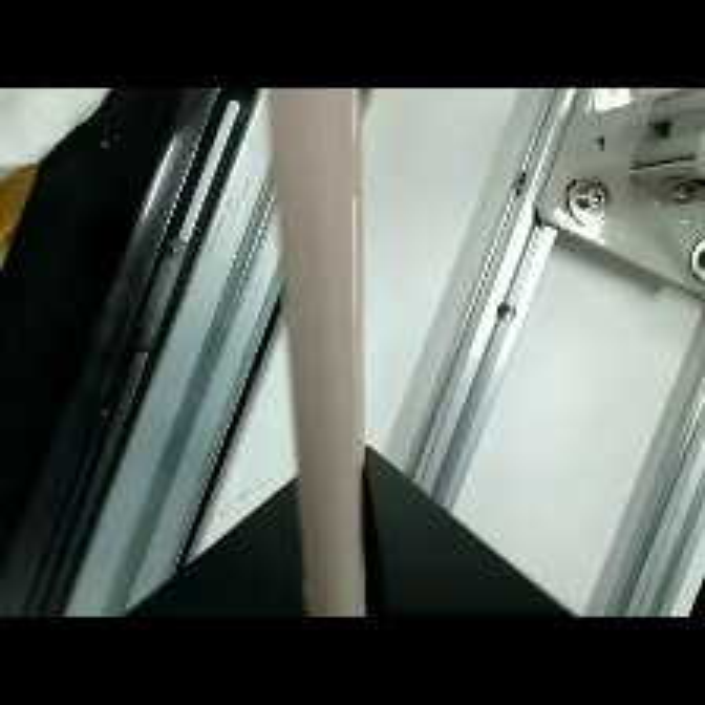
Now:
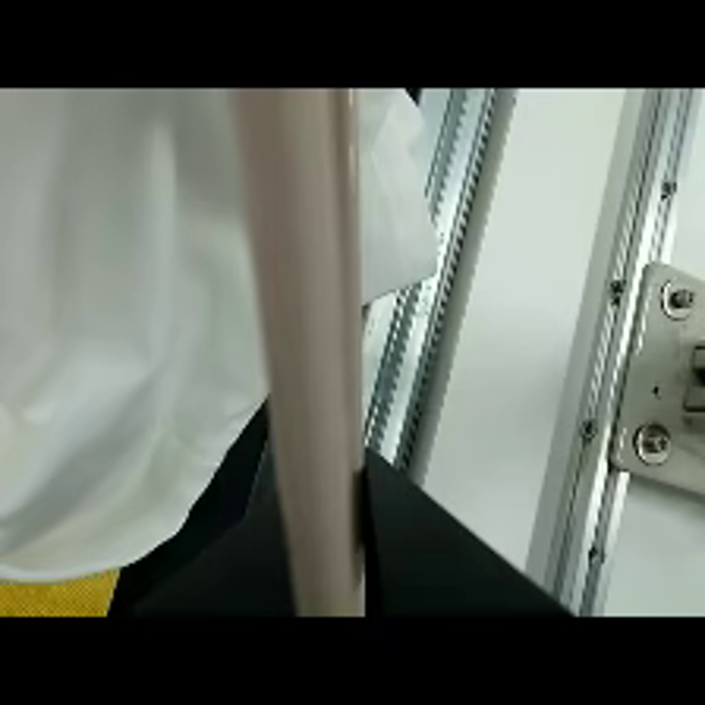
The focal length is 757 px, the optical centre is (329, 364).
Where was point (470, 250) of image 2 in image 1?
out of view
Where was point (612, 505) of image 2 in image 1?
[532, 260]
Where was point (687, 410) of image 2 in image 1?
[635, 168]
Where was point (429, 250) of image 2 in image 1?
out of view
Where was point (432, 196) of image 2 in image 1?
out of view
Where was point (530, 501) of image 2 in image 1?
[446, 250]
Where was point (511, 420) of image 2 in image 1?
[436, 160]
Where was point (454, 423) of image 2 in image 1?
[370, 154]
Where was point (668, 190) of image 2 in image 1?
out of view
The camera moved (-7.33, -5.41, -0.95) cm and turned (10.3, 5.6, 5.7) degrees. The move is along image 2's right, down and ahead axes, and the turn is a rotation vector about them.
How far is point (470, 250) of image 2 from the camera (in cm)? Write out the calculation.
Match in image 1: out of view, so can't triangulate
Depth ≈ 33.9 cm
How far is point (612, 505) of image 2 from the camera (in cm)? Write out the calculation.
Match in image 1: (532, 260)
Lens distortion: small
With the camera's turn undone = (532, 260) rotated by (-10.3, -5.6, -5.7) degrees = (449, 382)
Shift in x = 449 - 612 = -163 px
Pixels from centre = 449 - 329 = 120 px
Depth = (focal length * move right - pixels from centre * move ahead) / shift = (757 * (-7.33) - 120 * (-0.95)) / (-163) = (-5548.81 - (-114)) / (-163) = -5434.81 / (-163) = 33.3 cm
